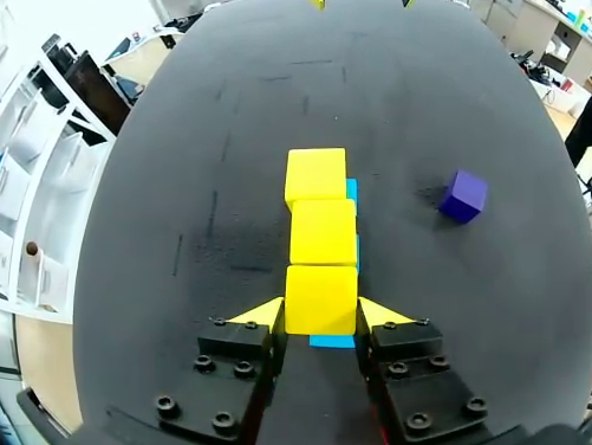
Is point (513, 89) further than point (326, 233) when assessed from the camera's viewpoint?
Yes

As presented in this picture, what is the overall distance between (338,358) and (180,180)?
0.758ft

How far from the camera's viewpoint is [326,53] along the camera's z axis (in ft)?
0.947

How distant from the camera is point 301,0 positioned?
379 mm

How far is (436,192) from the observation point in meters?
0.201

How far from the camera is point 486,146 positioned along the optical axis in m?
0.207

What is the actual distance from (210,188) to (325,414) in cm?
23.0

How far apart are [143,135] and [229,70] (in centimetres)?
15.6

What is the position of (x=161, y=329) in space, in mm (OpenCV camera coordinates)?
(-130, 103, 197)

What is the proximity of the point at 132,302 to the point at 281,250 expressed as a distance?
172 millimetres

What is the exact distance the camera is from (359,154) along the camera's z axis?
0.741 ft

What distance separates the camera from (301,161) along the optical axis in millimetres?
128

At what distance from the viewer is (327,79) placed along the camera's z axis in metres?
0.268

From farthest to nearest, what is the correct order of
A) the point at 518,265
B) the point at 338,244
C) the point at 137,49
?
1. the point at 137,49
2. the point at 518,265
3. the point at 338,244

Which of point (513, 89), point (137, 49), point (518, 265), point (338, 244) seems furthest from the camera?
point (137, 49)

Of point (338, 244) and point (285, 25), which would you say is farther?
point (285, 25)

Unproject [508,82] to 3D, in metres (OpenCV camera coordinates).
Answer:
(0.329, -0.216, 0.234)

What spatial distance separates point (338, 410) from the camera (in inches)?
6.10

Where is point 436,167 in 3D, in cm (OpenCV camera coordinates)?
(13.6, -5.2, 20.9)

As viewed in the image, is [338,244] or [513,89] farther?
[513,89]

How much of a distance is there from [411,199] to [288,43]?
301 mm

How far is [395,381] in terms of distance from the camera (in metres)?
0.057

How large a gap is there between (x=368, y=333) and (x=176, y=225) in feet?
0.692
